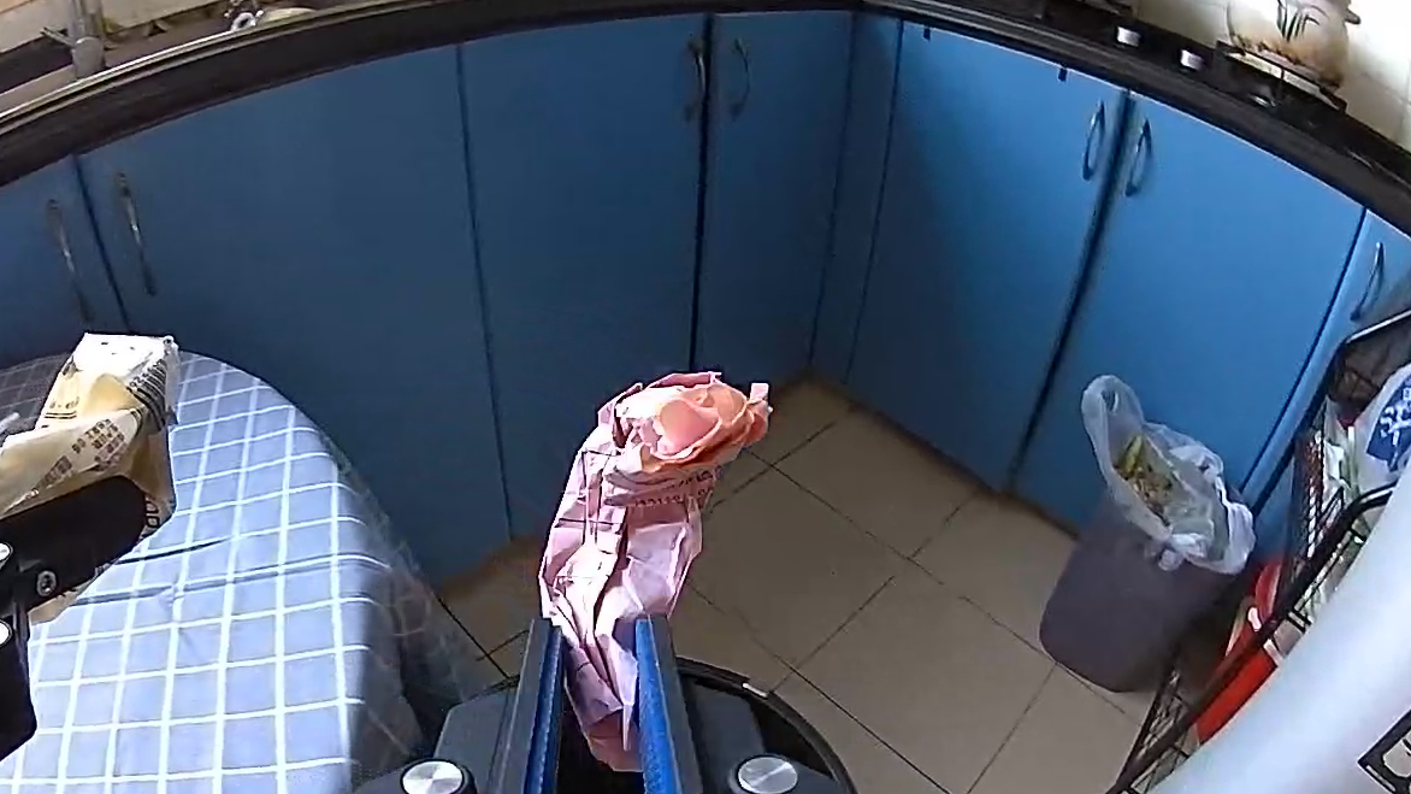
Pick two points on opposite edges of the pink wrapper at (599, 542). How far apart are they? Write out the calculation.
Real span ~ 2.8 cm
Opposite edges: (552, 524), (685, 575)
Span in the image = sqrt((685 - 552)**2 + (575 - 524)**2) = 142 px
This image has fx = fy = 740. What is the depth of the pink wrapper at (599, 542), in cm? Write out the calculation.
Distance = focal length * real span / span in the image = 740 * 2.8 / 142 = 14.6 cm
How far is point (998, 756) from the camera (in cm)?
83.6
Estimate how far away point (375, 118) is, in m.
0.631
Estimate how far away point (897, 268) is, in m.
1.175
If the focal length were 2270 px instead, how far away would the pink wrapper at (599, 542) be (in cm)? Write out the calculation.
Distance = focal length * real span / span in the image = 2270 * 2.8 / 142 = 44.8 cm
